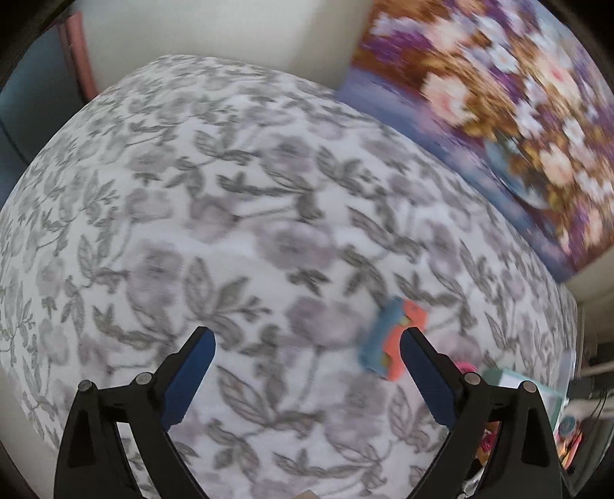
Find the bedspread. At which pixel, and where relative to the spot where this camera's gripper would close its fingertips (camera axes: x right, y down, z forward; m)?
(211,230), offset (-0.087, -0.065, 0.073)

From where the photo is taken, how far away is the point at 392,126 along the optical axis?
1.000ft

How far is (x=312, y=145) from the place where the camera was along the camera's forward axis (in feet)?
0.858

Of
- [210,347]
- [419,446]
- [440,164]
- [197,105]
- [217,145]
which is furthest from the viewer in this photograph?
[440,164]

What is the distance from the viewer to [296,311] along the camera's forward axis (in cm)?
19.3

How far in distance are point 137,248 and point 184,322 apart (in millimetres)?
89

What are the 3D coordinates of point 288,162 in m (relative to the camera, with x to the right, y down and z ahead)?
(-0.020, -0.113, 0.246)

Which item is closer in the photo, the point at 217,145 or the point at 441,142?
the point at 217,145

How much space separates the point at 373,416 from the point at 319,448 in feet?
0.179

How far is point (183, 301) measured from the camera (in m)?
0.179

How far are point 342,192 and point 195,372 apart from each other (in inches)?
8.56

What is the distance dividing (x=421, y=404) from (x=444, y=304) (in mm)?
107

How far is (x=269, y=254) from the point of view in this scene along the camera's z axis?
0.206m

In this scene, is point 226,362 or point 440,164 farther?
point 440,164

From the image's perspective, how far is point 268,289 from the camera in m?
0.195

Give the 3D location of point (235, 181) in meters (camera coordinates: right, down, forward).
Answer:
(-0.073, -0.085, 0.227)

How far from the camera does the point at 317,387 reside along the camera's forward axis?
17.4 centimetres

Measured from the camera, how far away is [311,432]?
0.523 feet
